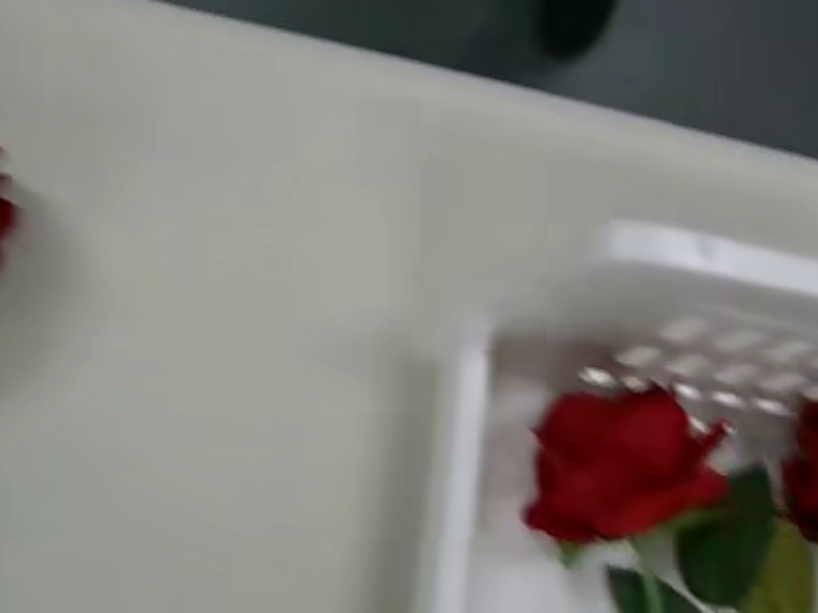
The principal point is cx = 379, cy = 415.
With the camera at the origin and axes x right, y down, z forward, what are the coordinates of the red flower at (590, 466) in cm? (8.8, 2.1, 32.0)
